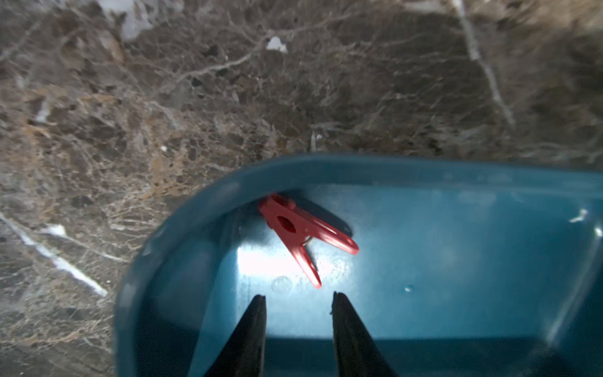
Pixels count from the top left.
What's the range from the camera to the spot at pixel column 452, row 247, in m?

Approximately 0.12 m.

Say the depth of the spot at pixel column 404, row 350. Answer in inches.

Approximately 6 in.

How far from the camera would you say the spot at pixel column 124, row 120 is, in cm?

Approximately 10 cm.

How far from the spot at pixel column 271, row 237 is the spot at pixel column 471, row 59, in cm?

Approximately 13 cm.

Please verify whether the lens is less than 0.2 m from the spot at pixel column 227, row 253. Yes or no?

Yes.

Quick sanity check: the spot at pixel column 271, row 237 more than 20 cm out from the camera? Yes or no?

No.

